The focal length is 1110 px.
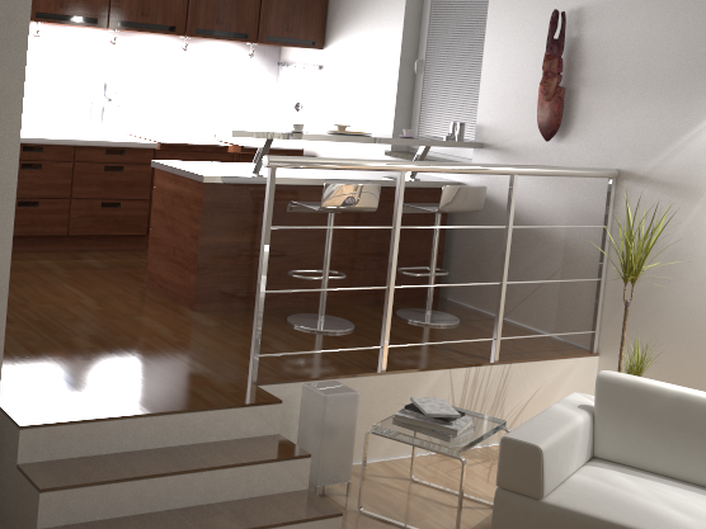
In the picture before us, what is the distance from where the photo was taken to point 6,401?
453cm

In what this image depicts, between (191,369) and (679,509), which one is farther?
(191,369)

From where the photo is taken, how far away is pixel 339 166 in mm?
5241

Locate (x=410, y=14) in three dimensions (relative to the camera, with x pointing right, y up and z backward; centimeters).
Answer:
(42, 178, -785)

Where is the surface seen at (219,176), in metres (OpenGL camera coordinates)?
(-0.76, 0.50, -6.31)

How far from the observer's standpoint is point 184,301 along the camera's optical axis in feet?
21.3

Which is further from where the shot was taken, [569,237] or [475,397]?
[569,237]

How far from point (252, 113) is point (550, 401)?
3.82m

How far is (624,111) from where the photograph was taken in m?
6.34

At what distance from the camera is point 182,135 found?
845 centimetres

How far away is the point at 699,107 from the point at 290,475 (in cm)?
292

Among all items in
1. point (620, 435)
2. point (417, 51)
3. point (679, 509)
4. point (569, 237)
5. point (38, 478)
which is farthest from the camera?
point (417, 51)

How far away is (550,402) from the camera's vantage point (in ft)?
21.0

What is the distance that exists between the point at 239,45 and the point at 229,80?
30 centimetres

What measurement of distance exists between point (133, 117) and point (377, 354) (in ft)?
11.3

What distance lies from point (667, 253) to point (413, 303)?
5.74 ft

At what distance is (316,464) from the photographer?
202 inches

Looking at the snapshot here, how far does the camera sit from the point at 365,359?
5.83 meters

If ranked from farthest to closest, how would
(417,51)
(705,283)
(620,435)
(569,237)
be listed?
(417,51), (569,237), (705,283), (620,435)

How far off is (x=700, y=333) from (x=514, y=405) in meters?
1.02

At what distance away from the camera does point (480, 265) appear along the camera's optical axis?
731 centimetres

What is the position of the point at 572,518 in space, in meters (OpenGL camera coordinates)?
(0.80, -0.93, -4.40)
